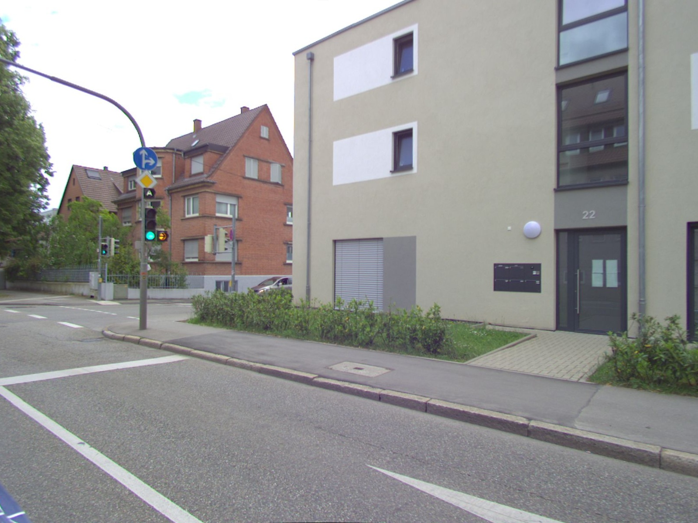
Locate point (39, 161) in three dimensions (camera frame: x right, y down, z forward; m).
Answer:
(-19.67, -6.17, 26.63)

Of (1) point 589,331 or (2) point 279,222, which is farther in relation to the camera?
(2) point 279,222

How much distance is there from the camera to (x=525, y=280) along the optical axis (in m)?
11.1

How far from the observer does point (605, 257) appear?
10.2m

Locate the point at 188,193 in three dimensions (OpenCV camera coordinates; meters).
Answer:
(-10.51, -4.35, 27.91)

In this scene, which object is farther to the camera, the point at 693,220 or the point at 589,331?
the point at 589,331

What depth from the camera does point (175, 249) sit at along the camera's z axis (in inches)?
1141

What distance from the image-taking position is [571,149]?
1048cm

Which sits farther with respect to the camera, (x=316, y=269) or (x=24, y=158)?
(x=24, y=158)

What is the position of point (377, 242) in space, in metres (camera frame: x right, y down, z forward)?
(0.88, -0.60, 13.98)

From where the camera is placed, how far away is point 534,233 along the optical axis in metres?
10.9

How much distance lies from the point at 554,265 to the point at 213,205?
21.8m

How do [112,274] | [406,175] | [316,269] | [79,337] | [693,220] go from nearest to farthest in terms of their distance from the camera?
[693,220], [79,337], [406,175], [316,269], [112,274]

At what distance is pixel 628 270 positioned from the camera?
9889 mm

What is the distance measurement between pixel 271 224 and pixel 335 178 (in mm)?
17161

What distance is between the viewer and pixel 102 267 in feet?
73.6

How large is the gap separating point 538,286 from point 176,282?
21106 mm

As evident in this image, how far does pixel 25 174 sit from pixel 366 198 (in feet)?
83.0

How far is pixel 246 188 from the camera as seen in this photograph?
96.7 feet

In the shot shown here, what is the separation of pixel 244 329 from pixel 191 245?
19.3 metres

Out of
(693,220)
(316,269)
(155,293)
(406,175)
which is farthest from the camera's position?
(155,293)

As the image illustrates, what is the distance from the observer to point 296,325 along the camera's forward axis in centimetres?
1070

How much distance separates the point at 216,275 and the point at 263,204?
245 inches
